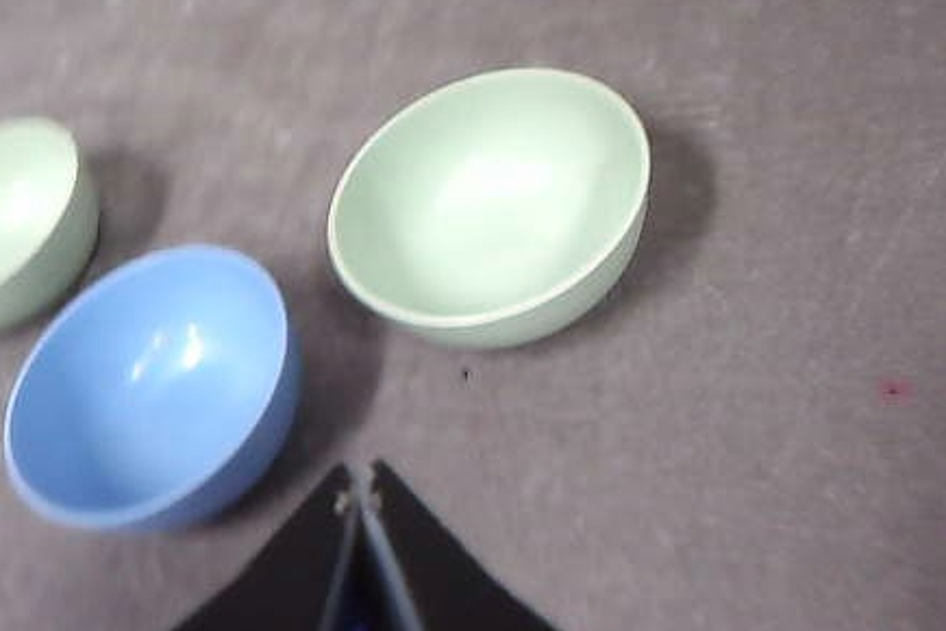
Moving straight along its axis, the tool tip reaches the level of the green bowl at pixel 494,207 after 32.6 centimeters.
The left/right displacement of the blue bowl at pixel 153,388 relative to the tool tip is 9.9 centimeters to the left.
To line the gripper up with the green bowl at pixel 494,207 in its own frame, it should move 6.3 centimeters to the right and 5.3 centimeters down.
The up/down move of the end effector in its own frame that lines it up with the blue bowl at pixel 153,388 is 13.9 centimeters down.
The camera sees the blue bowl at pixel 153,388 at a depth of 47.2 centimeters.
